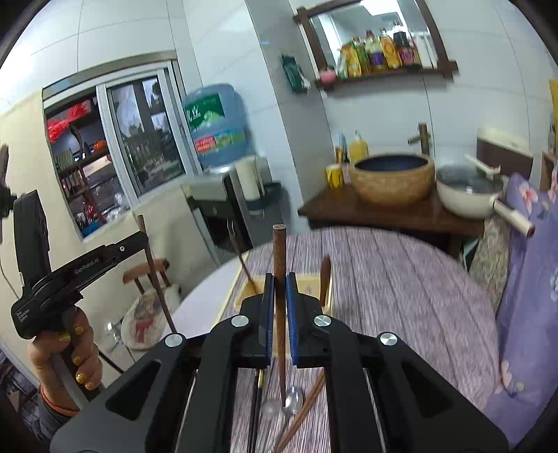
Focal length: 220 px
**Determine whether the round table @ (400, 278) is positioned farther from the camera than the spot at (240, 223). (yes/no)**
no

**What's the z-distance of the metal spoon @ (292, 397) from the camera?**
26.4 centimetres

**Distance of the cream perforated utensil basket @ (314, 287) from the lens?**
32.5 centimetres

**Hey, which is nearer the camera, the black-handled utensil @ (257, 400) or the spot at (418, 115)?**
the black-handled utensil @ (257, 400)

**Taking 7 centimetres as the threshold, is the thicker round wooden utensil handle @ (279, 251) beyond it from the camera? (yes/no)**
yes

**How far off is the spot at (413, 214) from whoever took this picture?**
65.7 centimetres

